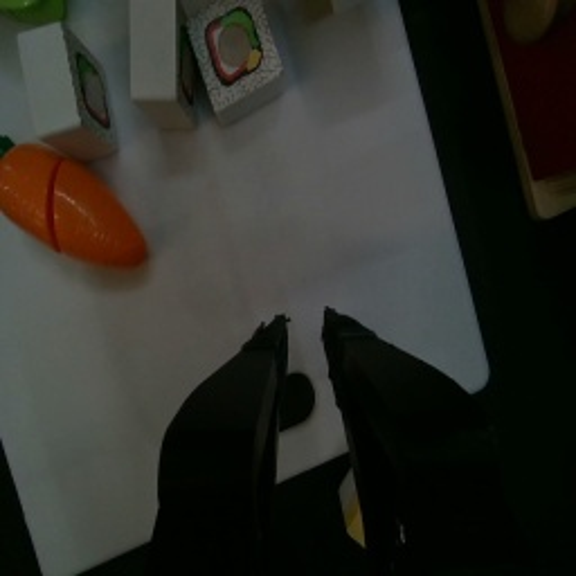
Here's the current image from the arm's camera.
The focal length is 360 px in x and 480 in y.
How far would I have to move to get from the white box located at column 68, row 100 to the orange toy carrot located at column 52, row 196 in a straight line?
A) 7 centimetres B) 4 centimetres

B

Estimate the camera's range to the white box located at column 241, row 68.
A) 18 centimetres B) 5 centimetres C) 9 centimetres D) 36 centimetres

A

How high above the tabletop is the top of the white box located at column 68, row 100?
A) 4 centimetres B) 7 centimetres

A

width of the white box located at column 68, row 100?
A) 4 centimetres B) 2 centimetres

A

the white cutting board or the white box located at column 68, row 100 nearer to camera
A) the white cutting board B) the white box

B

